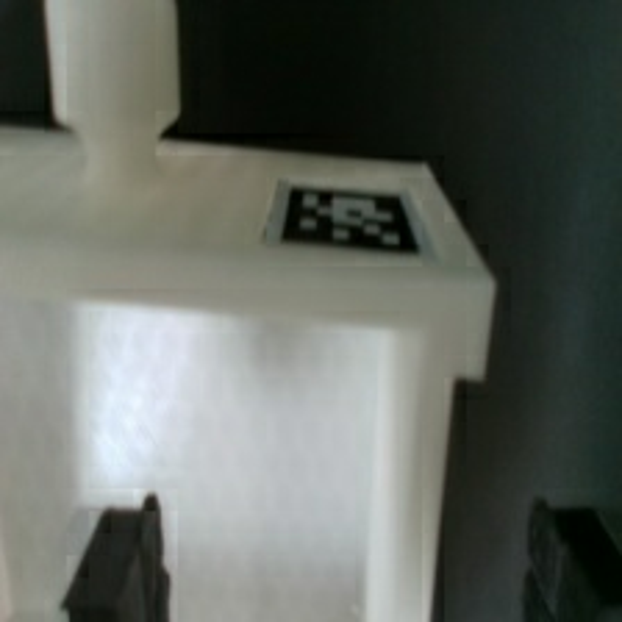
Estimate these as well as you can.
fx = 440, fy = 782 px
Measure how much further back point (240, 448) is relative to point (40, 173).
Roughly 3.4cm.
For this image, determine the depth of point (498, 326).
Somewhere near 10.1cm.
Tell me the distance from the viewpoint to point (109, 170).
Around 6.8cm.
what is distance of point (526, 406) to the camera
Its depth is about 10.5cm.
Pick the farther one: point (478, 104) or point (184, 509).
I'd go with point (184, 509).
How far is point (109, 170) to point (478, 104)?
Roughly 7.1cm in a straight line.
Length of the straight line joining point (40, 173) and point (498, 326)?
That's roughly 9.4cm.
